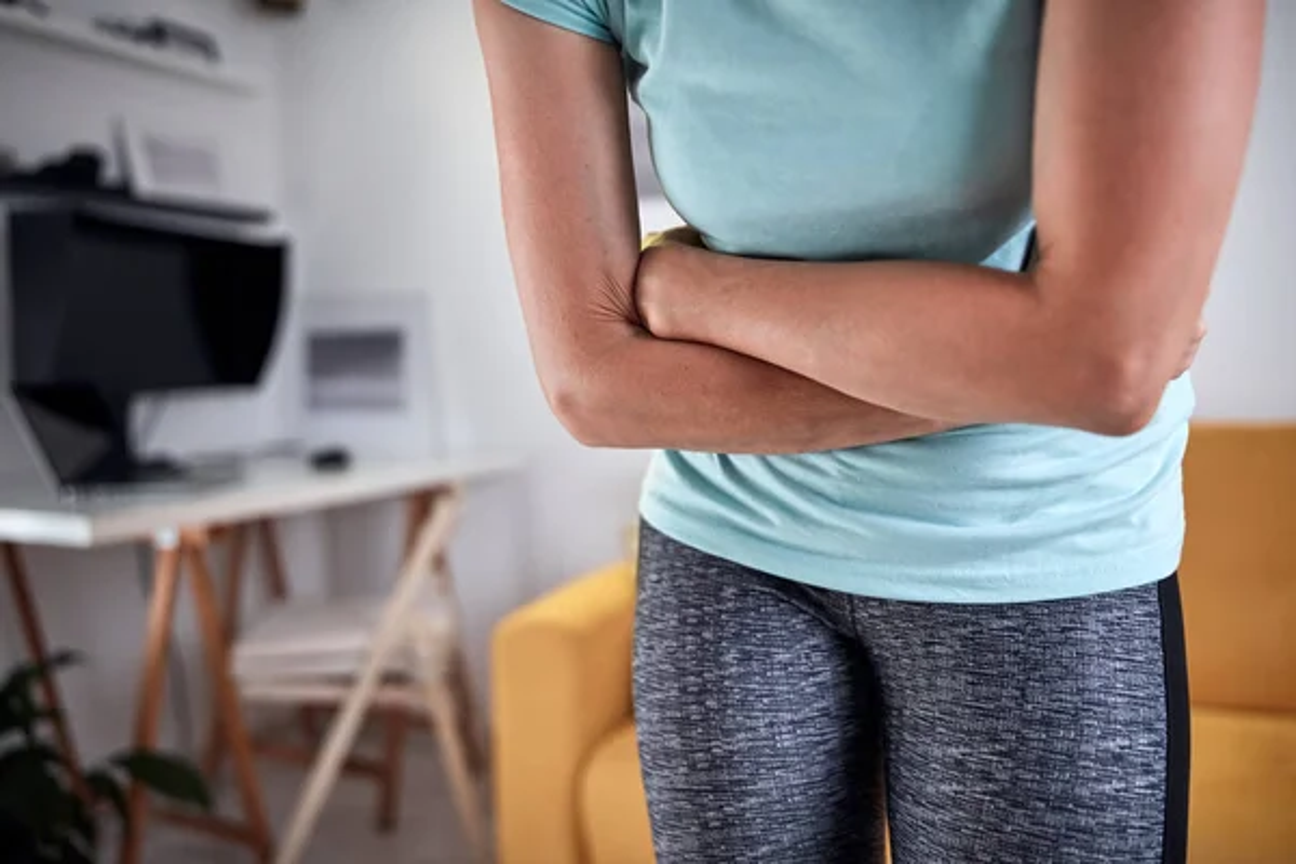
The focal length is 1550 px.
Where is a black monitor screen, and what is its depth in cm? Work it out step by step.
Position in the image: (139, 305)
Edge pixels: (14, 294), (277, 318)
Size in the image = √((277 − 14)² + (318 − 294)²) = 264 px
Actual size ≈ 48.0 cm
Depth = focal length × actual size / size in the image = 1550 × 48.0 / 264 = 281.8 cm
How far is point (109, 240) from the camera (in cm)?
273.2
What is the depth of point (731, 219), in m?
1.304
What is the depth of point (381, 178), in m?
3.582
